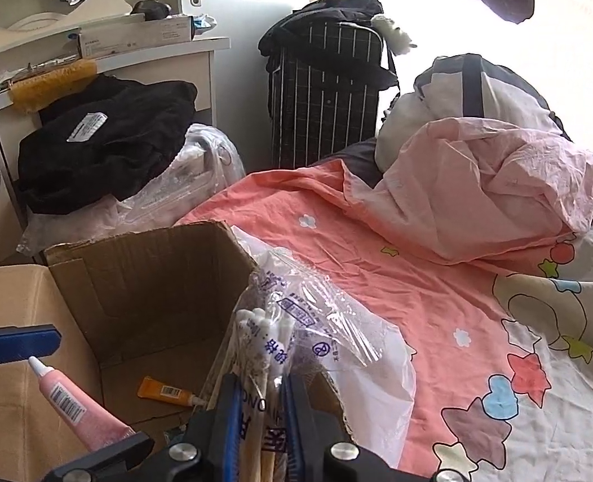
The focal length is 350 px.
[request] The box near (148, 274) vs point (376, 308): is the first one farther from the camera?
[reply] no
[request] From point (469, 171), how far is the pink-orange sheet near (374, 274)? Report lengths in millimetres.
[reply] It comes to 214 mm.
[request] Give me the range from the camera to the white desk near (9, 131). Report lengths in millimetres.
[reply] Approximately 383 mm.
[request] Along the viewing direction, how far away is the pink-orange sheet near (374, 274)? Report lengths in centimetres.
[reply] 48.0 cm from the camera.
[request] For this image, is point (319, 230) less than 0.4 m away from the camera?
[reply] no
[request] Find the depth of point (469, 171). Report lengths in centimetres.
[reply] It's 46.0 cm away.
